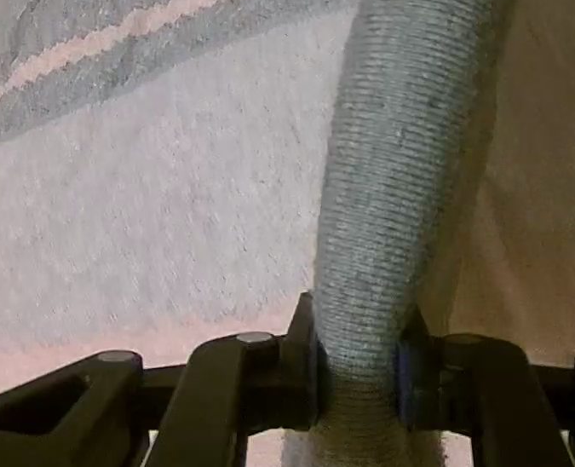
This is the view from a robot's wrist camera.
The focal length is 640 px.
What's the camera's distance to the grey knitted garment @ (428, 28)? about 10 centimeters
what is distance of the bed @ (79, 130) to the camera about 51 centimeters
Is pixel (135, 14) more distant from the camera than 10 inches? yes
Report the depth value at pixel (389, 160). about 11 centimeters
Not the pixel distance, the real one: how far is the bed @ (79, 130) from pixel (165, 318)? about 17 centimeters
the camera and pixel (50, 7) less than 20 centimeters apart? no
